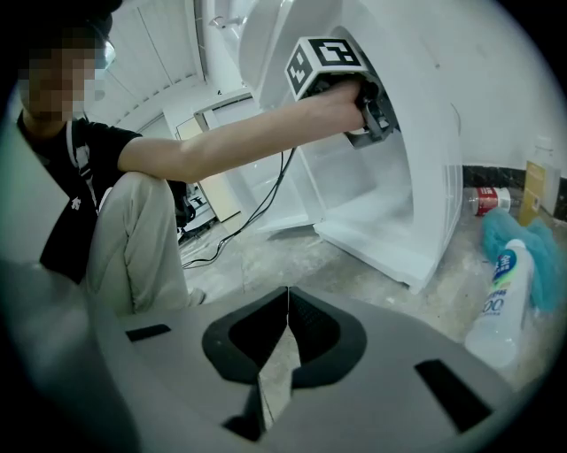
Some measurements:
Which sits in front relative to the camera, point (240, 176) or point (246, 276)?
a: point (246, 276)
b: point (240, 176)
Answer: a
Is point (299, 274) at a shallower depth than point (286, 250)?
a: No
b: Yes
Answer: b
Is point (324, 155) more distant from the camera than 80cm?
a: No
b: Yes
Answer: a
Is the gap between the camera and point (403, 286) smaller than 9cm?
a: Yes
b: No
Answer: b
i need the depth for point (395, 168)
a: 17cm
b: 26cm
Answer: b
